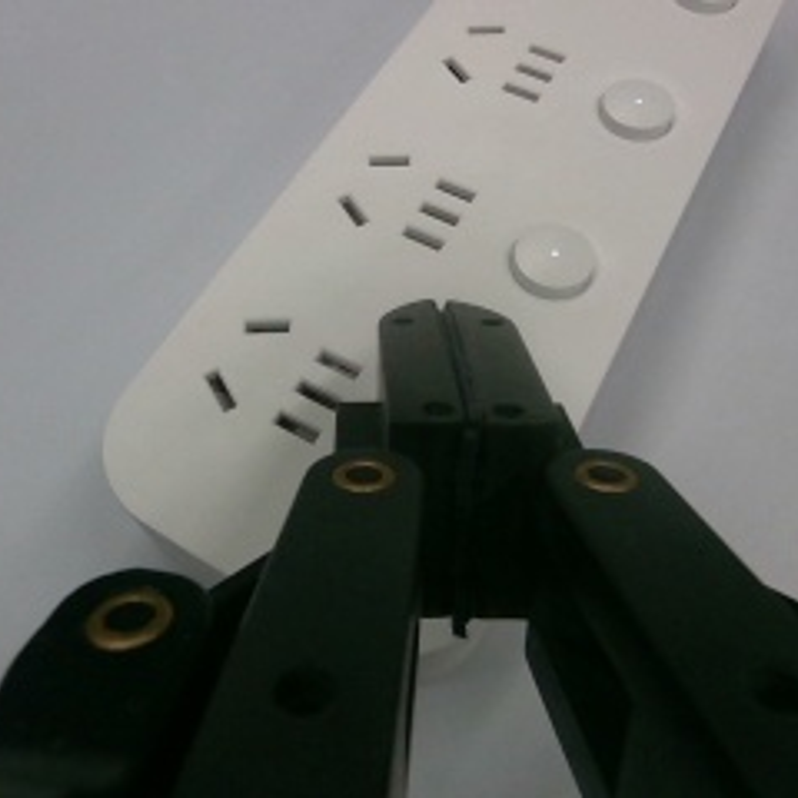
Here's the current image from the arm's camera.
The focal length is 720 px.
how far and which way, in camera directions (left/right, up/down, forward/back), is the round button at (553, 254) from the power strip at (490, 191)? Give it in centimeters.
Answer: 1.0 right, 1.4 down, 0.8 back
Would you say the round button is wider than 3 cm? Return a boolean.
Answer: false
